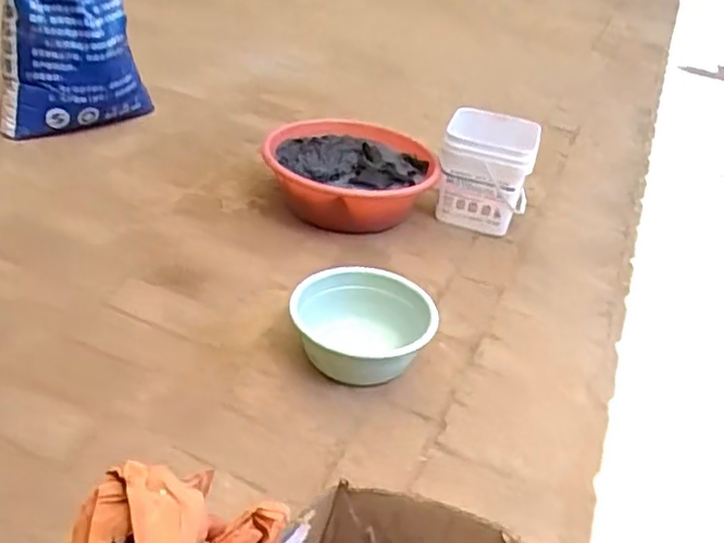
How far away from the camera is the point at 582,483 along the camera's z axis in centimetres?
110.9

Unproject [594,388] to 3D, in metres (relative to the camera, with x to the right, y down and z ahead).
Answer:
(0.454, 0.229, 1.334)

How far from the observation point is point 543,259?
1.69m

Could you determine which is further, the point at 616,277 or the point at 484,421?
the point at 616,277

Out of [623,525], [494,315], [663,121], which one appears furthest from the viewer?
[663,121]

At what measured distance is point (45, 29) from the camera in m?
1.77

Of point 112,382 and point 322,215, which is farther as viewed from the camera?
point 322,215

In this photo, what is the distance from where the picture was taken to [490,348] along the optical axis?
1.38m

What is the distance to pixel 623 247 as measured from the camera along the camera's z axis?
5.928ft

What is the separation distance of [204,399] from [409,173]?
0.87m

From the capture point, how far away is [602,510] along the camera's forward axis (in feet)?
3.53

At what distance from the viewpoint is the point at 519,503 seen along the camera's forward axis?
1.05 metres

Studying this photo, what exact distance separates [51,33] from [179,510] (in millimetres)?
1776

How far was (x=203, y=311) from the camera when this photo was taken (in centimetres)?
139.2

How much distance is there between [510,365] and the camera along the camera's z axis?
1.35 m

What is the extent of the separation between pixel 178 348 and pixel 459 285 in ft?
2.13

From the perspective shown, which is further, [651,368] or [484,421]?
[651,368]

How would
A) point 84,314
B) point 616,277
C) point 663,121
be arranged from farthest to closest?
point 663,121, point 616,277, point 84,314

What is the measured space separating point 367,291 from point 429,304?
0.14 meters

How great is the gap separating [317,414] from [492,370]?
37.3 cm

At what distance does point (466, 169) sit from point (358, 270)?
488 millimetres

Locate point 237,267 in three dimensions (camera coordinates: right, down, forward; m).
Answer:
(-0.277, -0.008, 1.516)

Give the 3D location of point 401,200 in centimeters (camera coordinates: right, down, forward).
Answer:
(9.4, -16.8, 160.9)
